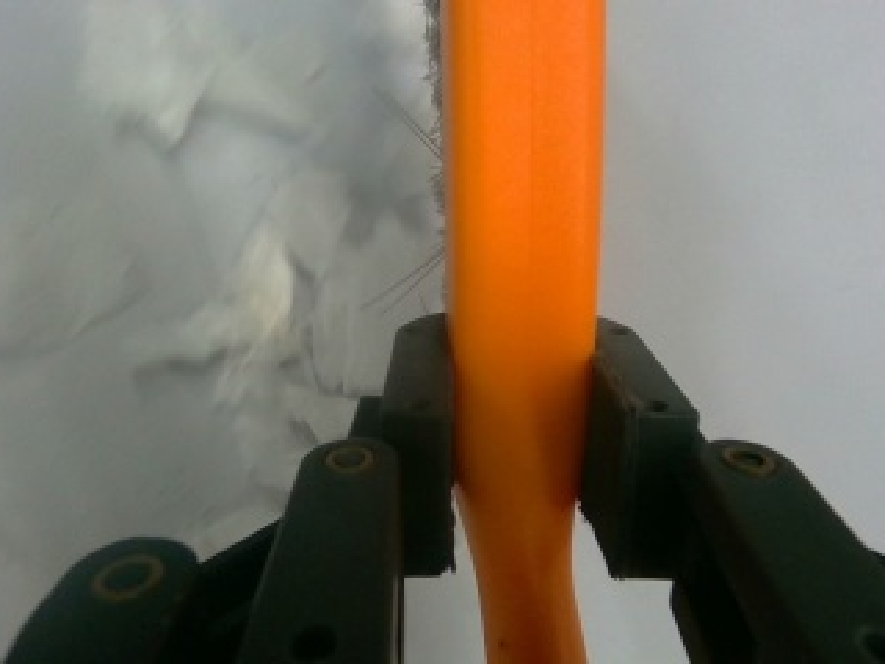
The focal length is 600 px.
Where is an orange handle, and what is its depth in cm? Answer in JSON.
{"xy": [521, 48], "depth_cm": 7.8}
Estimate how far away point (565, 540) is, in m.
0.096
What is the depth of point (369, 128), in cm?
19.2
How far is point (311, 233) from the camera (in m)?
0.184
